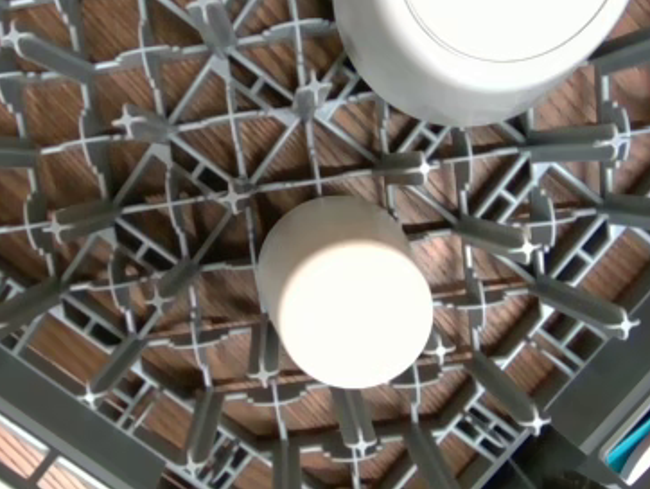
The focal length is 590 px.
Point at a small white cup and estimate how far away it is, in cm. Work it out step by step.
Location: (469, 33)
Edges: (345, 43), (598, 43)
Size in pixels = 598 - 345 = 253 px
Physical size ≈ 9.6 cm
Distance from the camera = focal length · physical size / size in pixels = 590 · 9.6 / 253 = 22.4 cm
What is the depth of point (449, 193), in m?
0.308
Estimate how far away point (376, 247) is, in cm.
20.7
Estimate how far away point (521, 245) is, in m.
0.234
